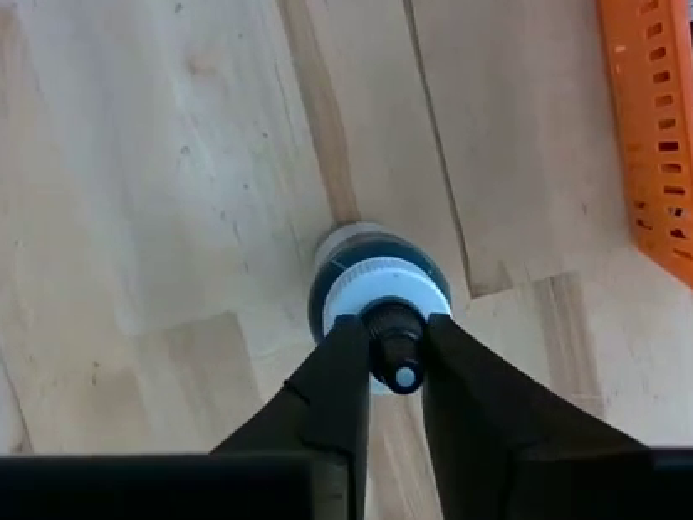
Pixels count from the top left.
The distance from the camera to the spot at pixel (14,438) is 21 cm.
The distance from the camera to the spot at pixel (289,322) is 21 cm.
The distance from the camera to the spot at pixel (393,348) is 10 cm.
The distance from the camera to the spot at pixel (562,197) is 21 cm.
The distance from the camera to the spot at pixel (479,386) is 8 cm.
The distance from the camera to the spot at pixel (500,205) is 21 cm.
